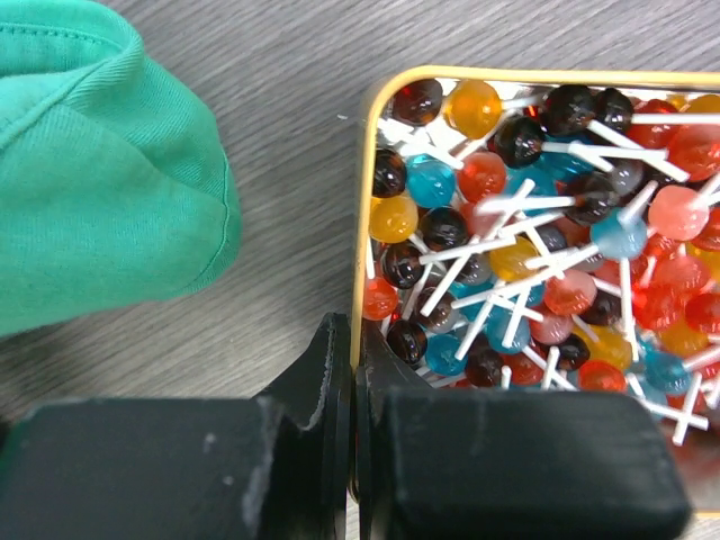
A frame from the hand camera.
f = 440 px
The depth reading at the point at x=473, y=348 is 5.9 inches.
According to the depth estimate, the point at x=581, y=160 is 5.1 inches from the camera.
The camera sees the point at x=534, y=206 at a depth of 5.2 inches.
